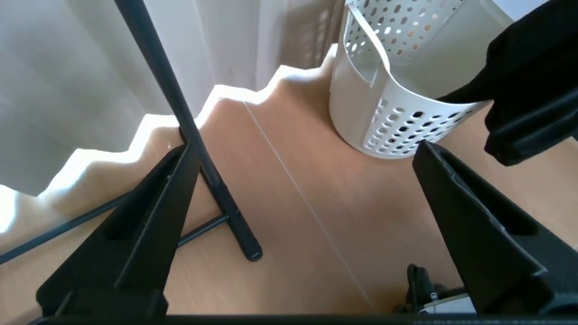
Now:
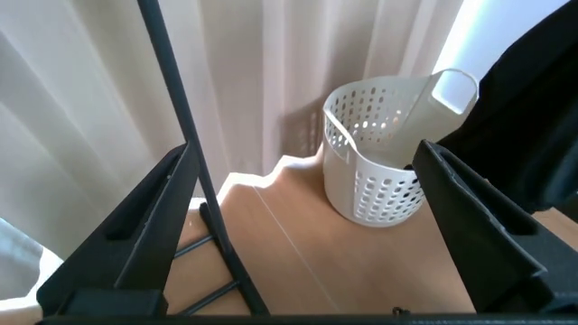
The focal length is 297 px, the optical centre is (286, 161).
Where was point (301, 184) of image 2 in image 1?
[300, 101]
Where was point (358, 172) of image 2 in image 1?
[382, 100]
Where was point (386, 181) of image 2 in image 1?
[416, 114]
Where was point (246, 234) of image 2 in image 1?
[235, 160]
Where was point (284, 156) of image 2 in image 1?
[281, 66]
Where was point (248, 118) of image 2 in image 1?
[239, 13]
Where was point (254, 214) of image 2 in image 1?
[245, 137]
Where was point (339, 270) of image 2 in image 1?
[340, 205]
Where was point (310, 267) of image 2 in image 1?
[308, 201]
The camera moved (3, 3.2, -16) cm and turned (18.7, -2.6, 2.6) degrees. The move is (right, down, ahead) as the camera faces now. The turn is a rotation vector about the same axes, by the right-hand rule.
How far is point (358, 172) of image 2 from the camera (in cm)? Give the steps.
Same point in image 1: (382, 100)
Lens distortion: small
Without the rotation = (382, 100) rotated by (-18.7, 2.6, -2.6) degrees = (395, 193)
Disparity in x = 395 − 358 = 37 px
Pixels from centre = 395 − 286 = 109 px
Depth = (focal length × move right − pixels from centre × move ahead) / disparity = (297 × 3 − 109 × (-16)) / 37 = (891 − (-1744)) / 37 = 2635 / 37 = 71.2 cm
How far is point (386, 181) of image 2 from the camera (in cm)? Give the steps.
Same point in image 1: (416, 114)
Lens distortion: small
Without the rotation = (416, 114) rotated by (-18.7, 2.6, -2.6) degrees = (432, 205)
Disparity in x = 432 − 386 = 46 px
Pixels from centre = 432 − 286 = 146 px
Depth = (focal length × move right − pixels from centre × move ahead) / disparity = (297 × 3 − 146 × (-16)) / 46 = (891 − (-2336)) / 46 = 3227 / 46 = 70.2 cm
